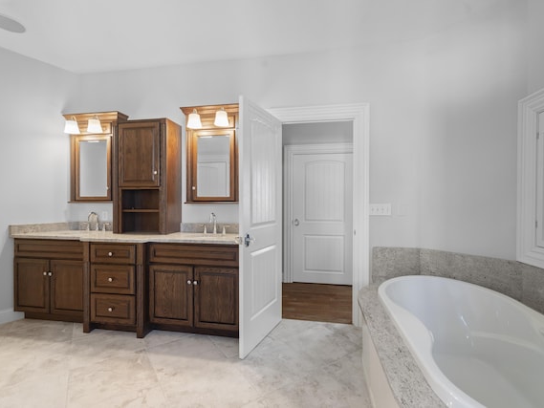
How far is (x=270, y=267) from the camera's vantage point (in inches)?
118

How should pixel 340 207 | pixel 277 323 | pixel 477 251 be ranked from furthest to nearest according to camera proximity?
pixel 340 207
pixel 277 323
pixel 477 251

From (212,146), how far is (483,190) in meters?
2.37

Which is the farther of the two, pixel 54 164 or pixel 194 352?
pixel 54 164

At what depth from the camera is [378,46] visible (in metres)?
2.98

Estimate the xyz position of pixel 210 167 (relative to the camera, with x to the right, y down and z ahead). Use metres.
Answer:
(-0.61, -0.36, 3.30)

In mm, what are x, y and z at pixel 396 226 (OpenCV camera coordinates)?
(1111, 205, 2953)

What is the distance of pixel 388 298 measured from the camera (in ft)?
6.78

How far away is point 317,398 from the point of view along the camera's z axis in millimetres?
1926

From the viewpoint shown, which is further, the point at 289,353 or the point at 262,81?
the point at 262,81

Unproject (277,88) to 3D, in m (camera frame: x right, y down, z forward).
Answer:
(0.06, -1.13, 3.21)

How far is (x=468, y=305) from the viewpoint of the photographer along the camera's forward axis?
7.18 ft

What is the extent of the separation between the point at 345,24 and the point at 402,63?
0.66m

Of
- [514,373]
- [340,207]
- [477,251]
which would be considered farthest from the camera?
[340,207]

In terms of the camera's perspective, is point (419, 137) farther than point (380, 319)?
Yes

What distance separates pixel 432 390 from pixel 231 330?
1.86m

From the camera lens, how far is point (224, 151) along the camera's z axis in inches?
129

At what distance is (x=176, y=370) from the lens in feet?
7.41

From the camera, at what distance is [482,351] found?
198cm

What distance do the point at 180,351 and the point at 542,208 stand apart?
8.68 ft

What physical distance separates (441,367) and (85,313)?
2.79m

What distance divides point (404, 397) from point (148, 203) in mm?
3000

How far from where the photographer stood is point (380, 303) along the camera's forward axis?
2108 millimetres
